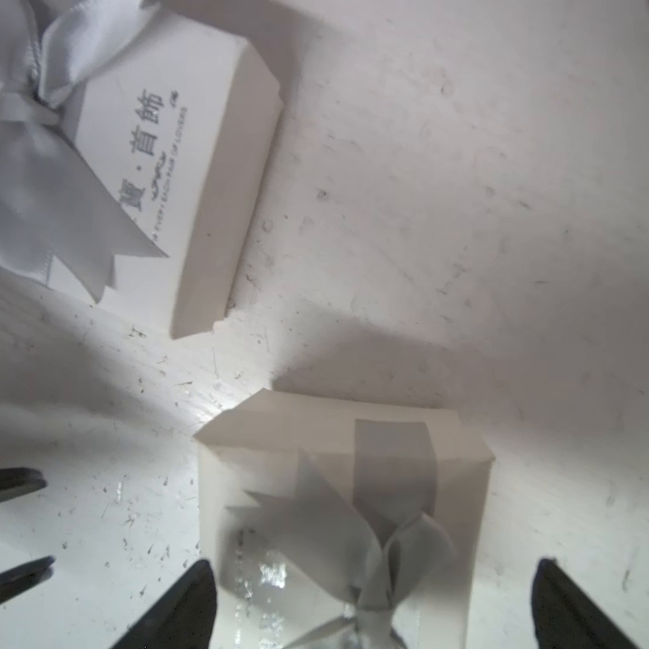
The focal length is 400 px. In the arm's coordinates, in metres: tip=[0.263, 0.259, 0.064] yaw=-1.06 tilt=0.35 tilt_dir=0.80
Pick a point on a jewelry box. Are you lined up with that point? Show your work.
Jewelry box: pixel (345, 456)
Spot straight below the gripper: (376, 580)
Gap right in the image ≈ -0.008 m
Gap up in the image ≈ 0.026 m
Image right, in the arm's axes = (cos(yaw), sin(yaw)) = (cos(-1.06), sin(-1.06)) = (0.489, -0.872)
Image up, in the arm's axes = (-sin(yaw), cos(yaw)) = (0.872, 0.489)
Move = gap right × image right + gap up × image up = -0.008 × (0.489, -0.872) + 0.026 × (0.872, 0.489) = (0.019, 0.020) m
New position = tip + move = (0.263, 0.259) + (0.019, 0.020) = (0.282, 0.279) m
Length of the move = √(0.019² + 0.020²) = 0.028 m
Lined up (within 0.02 m)? 0.028 ≥ 0.02, so no
